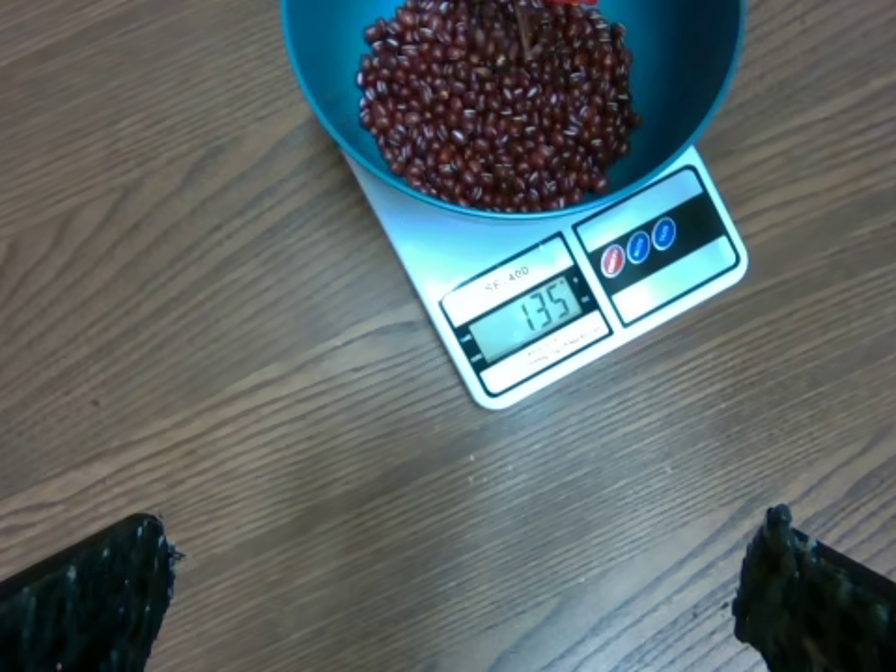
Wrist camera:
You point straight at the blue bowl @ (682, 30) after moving 3.6 in right and 3.0 in up.
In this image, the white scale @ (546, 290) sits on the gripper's right.
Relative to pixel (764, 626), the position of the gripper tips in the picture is higher.
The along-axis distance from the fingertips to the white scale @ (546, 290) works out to 7.9 in.
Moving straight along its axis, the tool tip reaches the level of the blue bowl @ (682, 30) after 8.5 in.
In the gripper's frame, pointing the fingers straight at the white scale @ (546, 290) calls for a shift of 1.5 in right and 1.4 in down.
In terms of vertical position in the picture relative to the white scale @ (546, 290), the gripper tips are further down.
